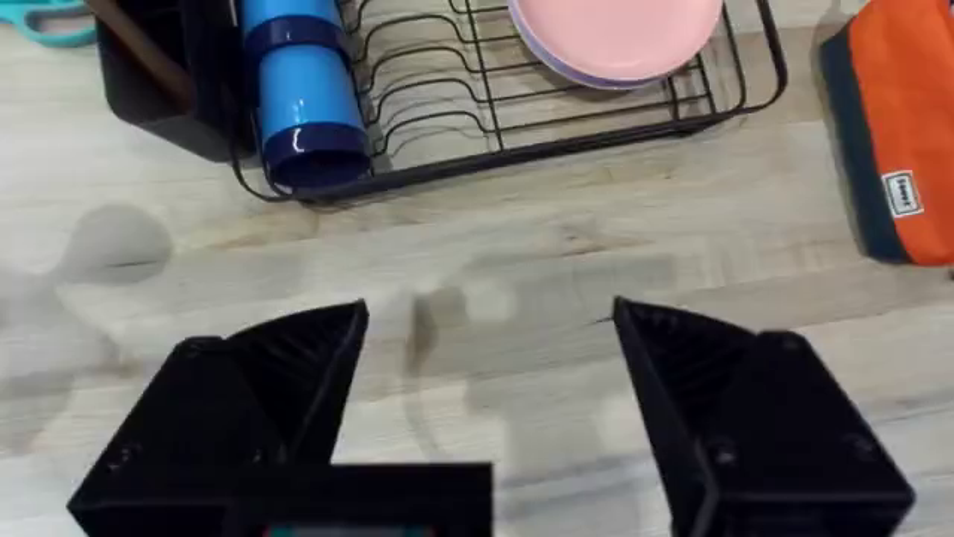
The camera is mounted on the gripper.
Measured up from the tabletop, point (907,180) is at 5 cm.
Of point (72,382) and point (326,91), point (72,382) is lower.
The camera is 46 cm above the tabletop.
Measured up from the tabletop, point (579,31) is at 4 cm.
